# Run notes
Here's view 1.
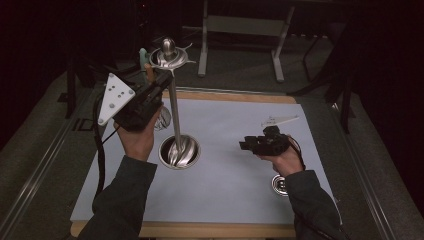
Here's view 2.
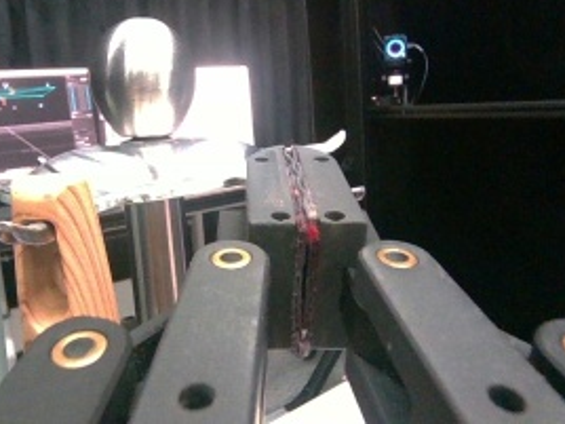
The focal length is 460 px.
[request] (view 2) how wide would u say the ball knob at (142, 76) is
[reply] 1.0 in
